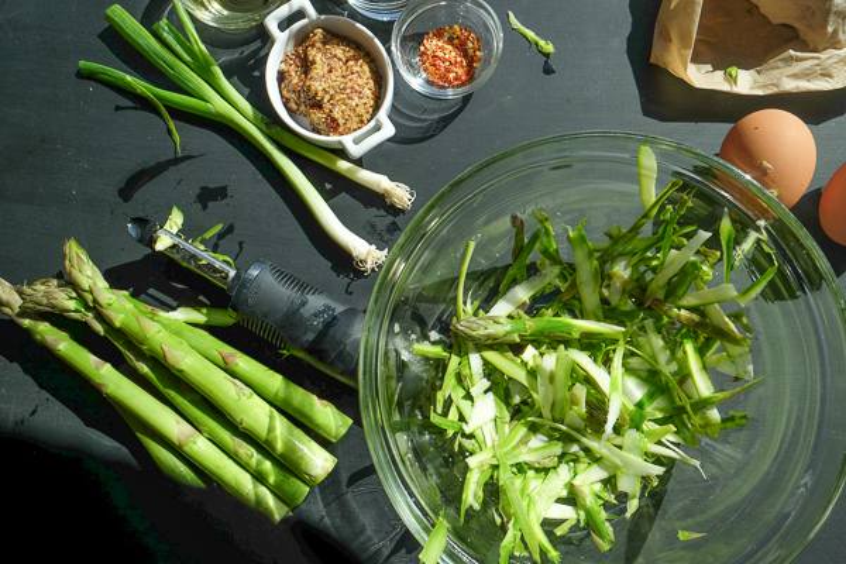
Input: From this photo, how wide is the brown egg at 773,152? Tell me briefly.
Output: Best guess: 46 mm.
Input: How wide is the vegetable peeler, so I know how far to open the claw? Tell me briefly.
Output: Just about 34 mm.
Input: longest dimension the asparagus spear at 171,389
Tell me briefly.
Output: Around 178 mm long.
